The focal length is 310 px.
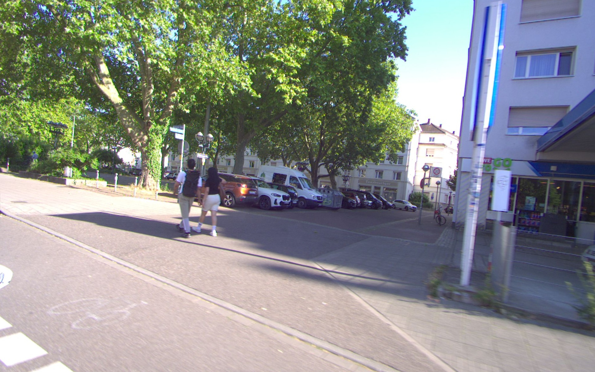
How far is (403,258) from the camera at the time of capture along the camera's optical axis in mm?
7155

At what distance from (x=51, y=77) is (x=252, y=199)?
17.5 meters

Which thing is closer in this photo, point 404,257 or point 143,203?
point 404,257

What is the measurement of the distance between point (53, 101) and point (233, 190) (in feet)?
59.2

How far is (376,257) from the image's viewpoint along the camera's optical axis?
6947 millimetres

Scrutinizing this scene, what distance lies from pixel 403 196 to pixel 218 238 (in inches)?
2205

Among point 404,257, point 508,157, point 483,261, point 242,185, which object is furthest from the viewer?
point 508,157

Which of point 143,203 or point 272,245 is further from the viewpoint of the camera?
point 143,203

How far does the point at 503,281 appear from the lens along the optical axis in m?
4.49

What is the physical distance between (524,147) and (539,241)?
15.2ft

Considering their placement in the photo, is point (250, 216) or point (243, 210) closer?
point (250, 216)

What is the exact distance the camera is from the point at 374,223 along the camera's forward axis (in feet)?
55.9

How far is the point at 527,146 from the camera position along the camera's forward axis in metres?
15.6

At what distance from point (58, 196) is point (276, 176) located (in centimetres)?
1280

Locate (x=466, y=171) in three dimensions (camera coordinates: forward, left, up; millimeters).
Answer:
(16851, -9219, 1229)

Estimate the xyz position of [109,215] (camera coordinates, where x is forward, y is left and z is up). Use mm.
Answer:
(9458, 5853, -630)

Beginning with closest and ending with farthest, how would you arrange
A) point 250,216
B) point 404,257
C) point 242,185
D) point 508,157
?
point 404,257, point 250,216, point 242,185, point 508,157

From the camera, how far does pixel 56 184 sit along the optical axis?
1712cm

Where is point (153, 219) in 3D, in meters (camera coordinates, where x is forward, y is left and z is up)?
(9.56, 4.54, -0.75)

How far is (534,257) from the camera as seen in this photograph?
10614mm

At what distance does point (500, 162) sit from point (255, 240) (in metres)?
14.6

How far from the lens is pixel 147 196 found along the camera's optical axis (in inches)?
652

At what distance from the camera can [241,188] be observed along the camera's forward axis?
1495 centimetres
